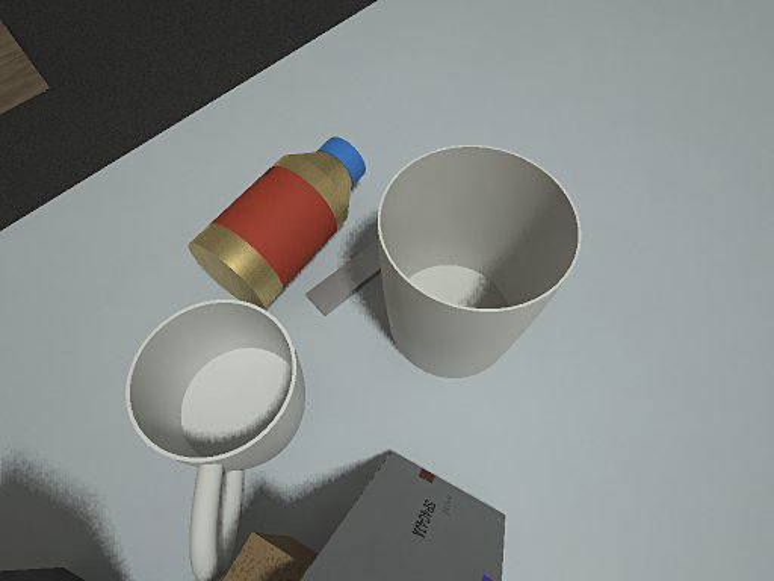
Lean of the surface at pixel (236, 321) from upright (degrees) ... 2
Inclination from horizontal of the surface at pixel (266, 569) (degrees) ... 0
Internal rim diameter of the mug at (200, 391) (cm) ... 7
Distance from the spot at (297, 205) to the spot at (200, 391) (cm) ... 11
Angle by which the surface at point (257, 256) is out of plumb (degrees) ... 51
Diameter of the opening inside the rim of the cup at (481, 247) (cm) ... 8
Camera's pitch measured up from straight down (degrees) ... 28
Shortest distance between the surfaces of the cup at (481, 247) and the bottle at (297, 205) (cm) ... 4
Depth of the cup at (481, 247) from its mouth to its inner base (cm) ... 9
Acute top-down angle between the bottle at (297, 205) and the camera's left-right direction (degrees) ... 55
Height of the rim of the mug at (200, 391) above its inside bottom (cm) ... 5
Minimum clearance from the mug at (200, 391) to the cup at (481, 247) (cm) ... 5
